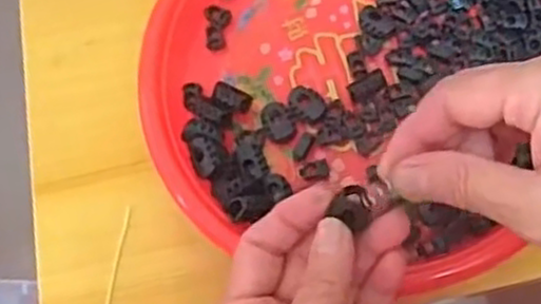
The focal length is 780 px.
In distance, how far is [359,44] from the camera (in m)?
0.432

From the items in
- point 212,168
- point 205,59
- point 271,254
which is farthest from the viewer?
point 205,59

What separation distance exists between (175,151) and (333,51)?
0.340 feet

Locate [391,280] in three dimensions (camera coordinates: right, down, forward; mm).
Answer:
(49, 52, 319)

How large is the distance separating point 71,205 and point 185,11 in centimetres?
12.2

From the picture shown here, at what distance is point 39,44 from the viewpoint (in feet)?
1.551

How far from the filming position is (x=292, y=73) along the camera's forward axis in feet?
1.432

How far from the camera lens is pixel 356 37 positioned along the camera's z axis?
0.435m

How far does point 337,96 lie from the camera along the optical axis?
427 mm

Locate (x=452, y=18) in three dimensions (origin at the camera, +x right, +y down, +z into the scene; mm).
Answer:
(102, -75, 427)

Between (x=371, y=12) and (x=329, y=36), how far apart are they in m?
0.028

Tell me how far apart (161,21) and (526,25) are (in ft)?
0.660

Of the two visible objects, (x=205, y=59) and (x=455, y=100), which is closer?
(x=455, y=100)

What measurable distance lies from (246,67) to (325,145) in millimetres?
67

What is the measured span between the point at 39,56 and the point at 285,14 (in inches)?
5.67

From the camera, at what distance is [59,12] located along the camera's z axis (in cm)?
48.6

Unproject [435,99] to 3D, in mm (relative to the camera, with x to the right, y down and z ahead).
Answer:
(62, -20, 291)

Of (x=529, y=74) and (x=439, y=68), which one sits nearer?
(x=529, y=74)

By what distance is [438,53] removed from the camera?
422mm

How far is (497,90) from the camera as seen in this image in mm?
269

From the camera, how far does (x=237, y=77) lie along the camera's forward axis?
44.0 cm

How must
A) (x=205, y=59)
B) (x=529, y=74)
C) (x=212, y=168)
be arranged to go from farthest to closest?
(x=205, y=59) → (x=212, y=168) → (x=529, y=74)

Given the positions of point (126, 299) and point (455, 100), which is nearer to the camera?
point (455, 100)
